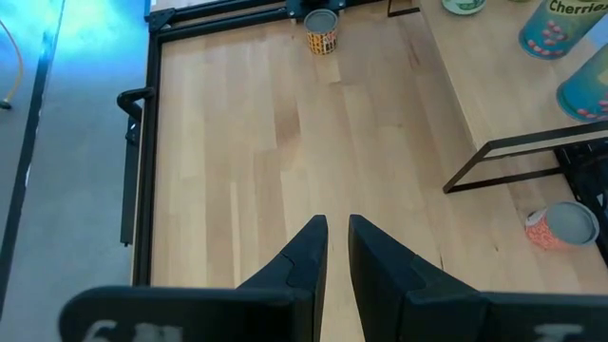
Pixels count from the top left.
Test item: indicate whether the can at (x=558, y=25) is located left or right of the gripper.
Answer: Right.
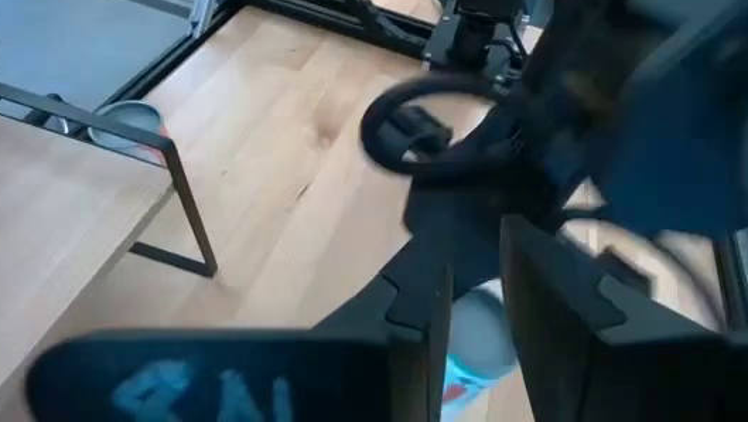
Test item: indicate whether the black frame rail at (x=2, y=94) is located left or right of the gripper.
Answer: Left.
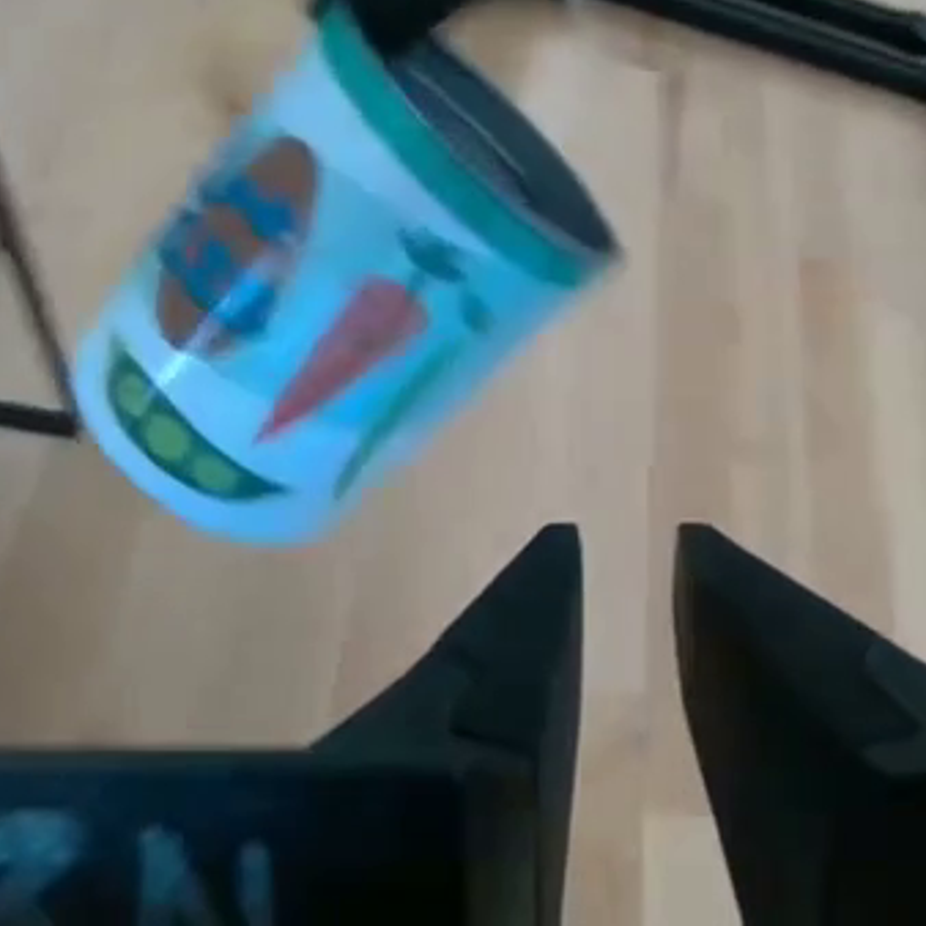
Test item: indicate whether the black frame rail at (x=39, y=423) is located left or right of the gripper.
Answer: Left.
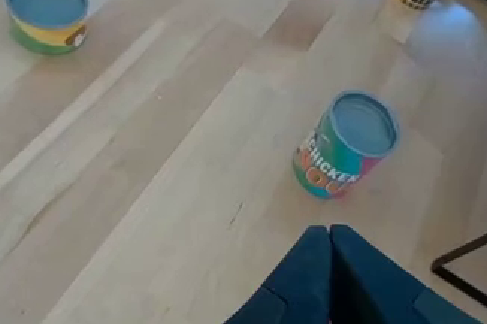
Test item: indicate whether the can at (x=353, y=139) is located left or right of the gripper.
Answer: Right.
